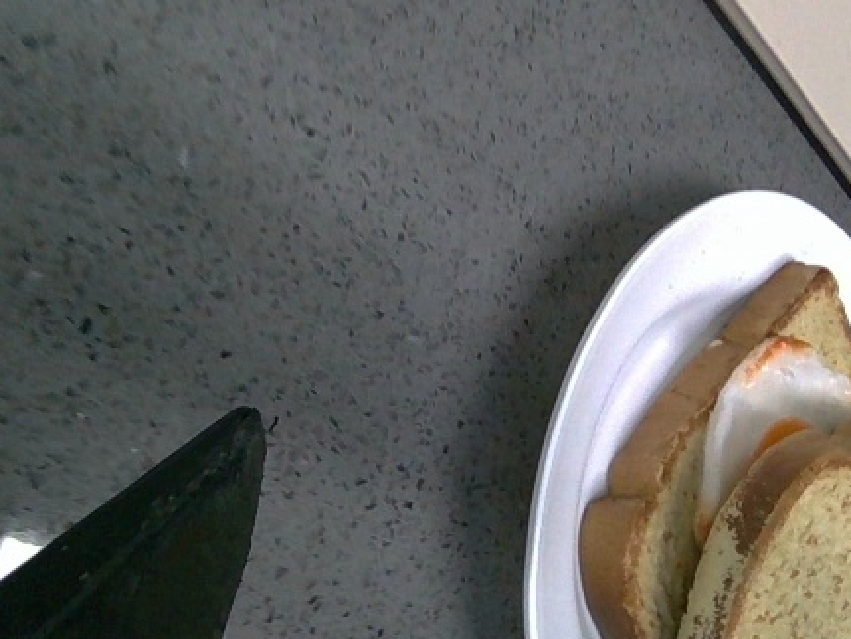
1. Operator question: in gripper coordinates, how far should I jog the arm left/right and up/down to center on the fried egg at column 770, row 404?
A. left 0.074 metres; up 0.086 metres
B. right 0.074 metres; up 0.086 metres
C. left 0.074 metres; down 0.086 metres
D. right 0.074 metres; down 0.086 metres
D
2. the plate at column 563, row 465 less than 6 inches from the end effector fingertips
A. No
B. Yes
B
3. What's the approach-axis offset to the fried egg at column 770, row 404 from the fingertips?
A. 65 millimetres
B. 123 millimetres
B
